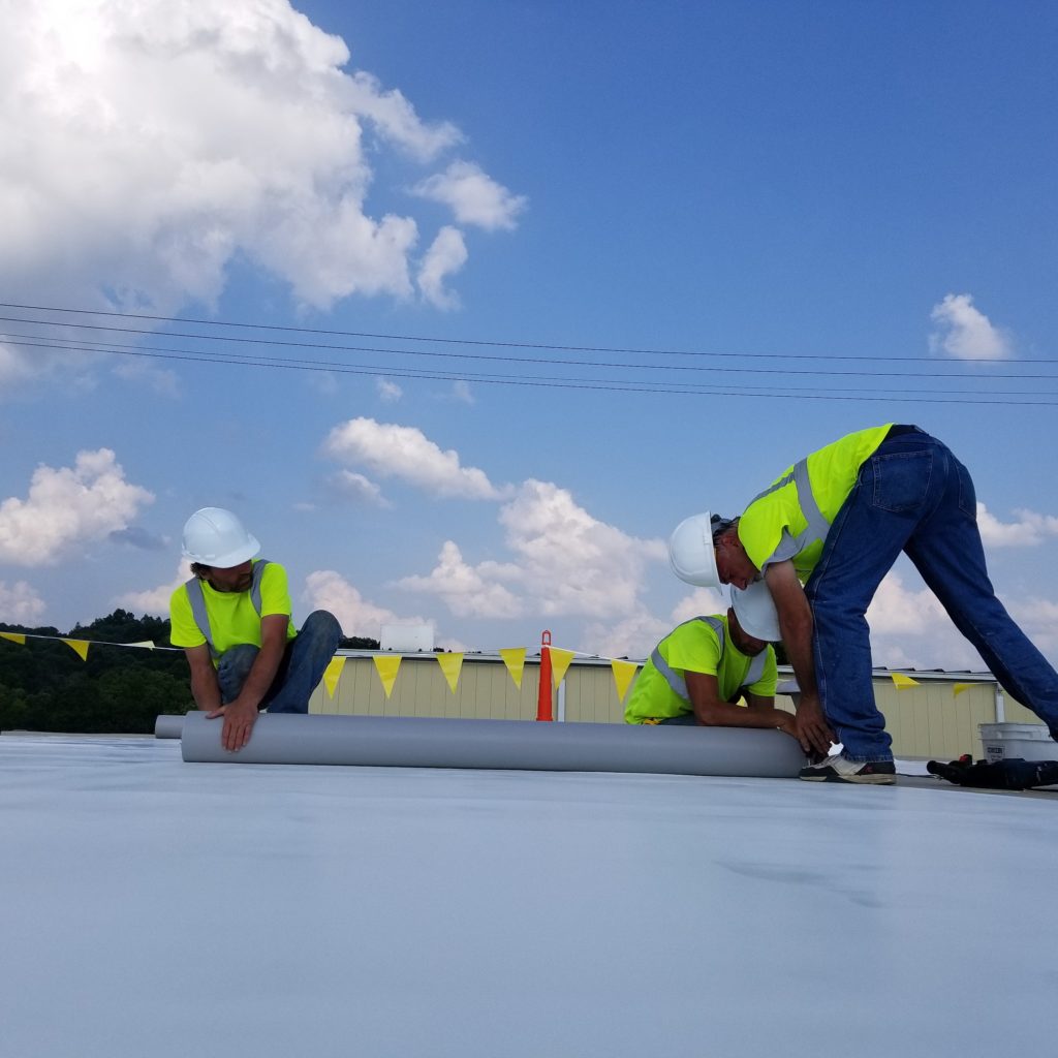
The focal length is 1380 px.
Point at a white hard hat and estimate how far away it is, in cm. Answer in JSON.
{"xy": [694, 552], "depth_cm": 463.7}
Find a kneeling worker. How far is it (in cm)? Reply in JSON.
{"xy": [244, 629], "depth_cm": 487.6}
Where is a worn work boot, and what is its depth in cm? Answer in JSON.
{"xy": [849, 772], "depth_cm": 422.4}
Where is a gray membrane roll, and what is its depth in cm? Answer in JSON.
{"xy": [498, 746], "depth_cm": 432.3}
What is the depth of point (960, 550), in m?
4.437
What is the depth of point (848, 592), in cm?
427.0
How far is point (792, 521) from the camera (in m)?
4.331
